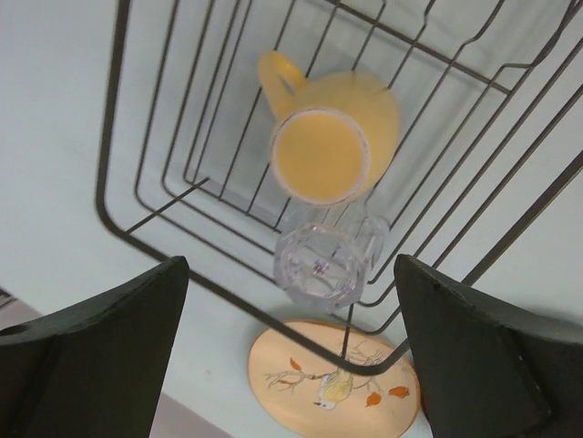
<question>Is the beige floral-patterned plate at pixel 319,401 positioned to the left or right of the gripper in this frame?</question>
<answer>right</answer>
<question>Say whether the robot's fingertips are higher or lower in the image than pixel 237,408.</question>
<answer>higher</answer>
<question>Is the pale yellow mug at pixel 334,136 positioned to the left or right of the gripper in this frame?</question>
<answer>right</answer>
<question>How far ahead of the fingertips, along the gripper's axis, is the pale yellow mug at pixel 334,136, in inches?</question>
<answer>2.8 in</answer>
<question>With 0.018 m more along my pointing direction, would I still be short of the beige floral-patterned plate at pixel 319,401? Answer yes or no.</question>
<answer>yes</answer>
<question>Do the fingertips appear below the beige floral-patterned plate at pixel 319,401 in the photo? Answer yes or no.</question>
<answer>no</answer>
